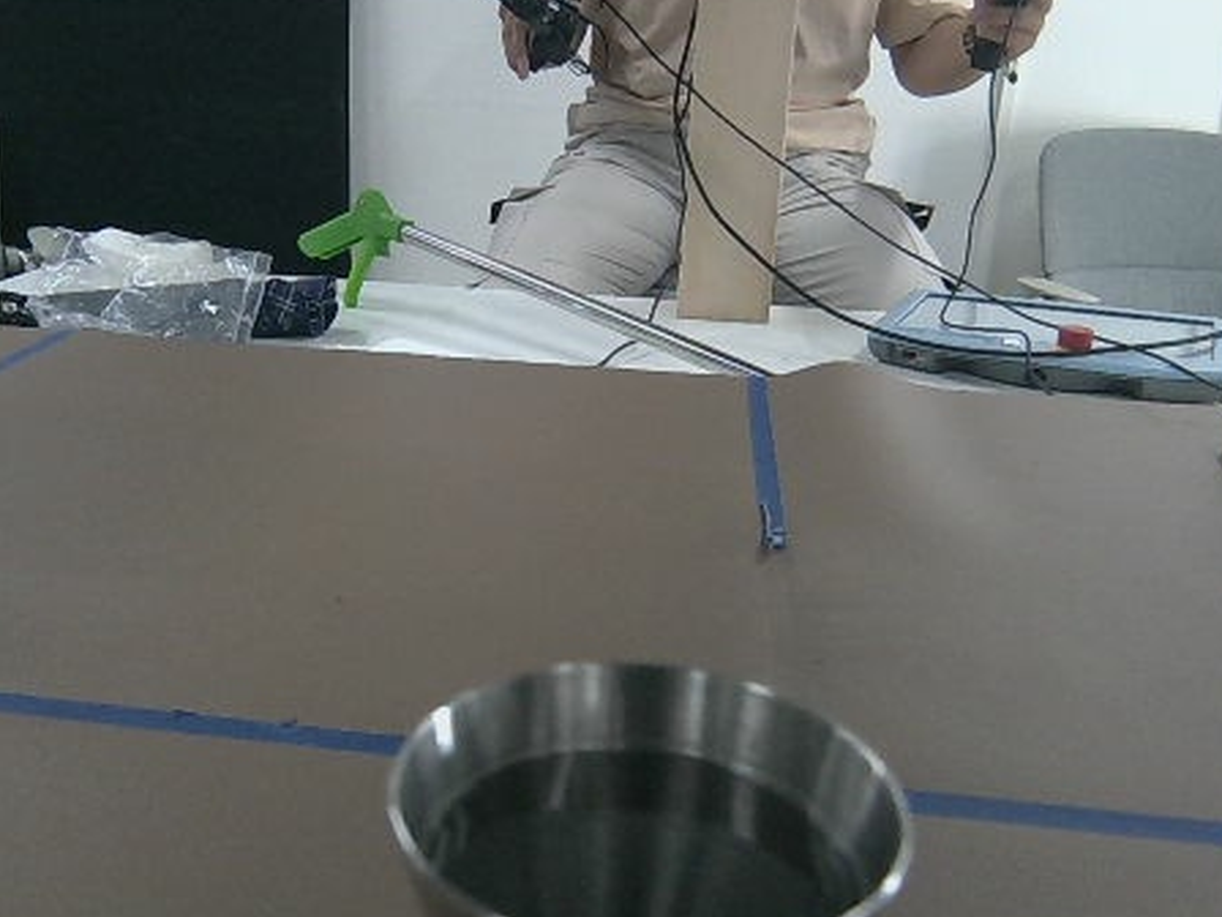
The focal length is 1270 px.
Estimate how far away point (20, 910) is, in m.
0.273
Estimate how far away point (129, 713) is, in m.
0.350
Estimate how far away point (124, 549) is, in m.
0.454
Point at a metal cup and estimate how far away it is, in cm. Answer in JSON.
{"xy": [653, 850], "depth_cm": 13.5}
